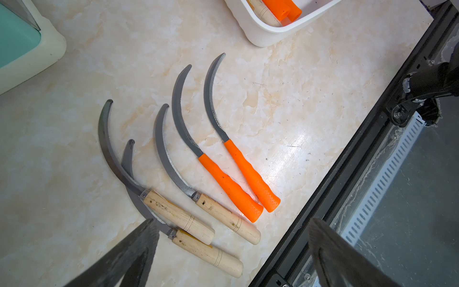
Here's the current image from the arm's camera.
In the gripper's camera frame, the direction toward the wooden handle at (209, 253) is down.
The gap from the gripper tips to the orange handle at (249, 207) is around 0.20m.
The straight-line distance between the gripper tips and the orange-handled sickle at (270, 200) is 0.21m.
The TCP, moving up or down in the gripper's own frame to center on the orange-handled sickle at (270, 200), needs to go 0.14m down.
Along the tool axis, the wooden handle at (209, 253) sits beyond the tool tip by 0.09m.
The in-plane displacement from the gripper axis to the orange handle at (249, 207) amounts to 0.03m right and 0.14m down.
